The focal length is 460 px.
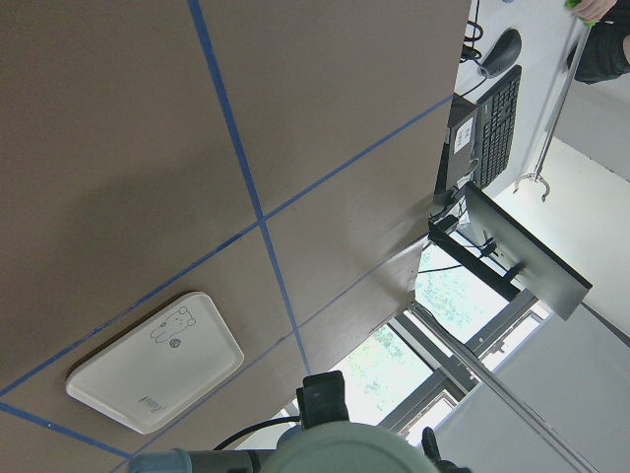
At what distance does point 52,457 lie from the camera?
2.318 feet

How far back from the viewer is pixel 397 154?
78.1cm

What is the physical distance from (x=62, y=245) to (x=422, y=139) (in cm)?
59.0

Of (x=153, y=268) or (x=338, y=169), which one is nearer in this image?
(x=153, y=268)

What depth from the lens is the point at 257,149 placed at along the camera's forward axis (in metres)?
0.557

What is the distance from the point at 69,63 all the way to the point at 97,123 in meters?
0.059

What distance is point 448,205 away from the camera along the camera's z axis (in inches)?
49.42

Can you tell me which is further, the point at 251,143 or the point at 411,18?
the point at 411,18

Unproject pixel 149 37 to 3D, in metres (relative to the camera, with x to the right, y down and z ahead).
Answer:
(-0.142, -0.171, 0.389)

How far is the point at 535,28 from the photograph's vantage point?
102.4cm

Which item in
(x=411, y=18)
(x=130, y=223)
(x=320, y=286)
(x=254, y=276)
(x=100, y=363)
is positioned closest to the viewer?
(x=130, y=223)

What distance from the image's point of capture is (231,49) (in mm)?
448

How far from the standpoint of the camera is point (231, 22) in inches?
16.89

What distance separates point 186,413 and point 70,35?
0.758 meters

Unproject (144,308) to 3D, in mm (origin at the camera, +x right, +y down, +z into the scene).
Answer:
(-230, 95, 617)

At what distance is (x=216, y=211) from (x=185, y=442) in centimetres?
65.7

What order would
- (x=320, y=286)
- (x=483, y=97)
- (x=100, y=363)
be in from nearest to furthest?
(x=100, y=363) → (x=320, y=286) → (x=483, y=97)

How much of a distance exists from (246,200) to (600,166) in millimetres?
2064

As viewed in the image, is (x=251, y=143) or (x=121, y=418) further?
(x=121, y=418)

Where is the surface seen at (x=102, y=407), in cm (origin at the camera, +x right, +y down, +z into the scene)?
(-32.3, 25.7, 69.4)

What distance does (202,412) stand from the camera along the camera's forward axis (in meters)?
0.955

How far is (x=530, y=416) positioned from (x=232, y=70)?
118.5 cm

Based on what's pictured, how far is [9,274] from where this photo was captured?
0.451 metres
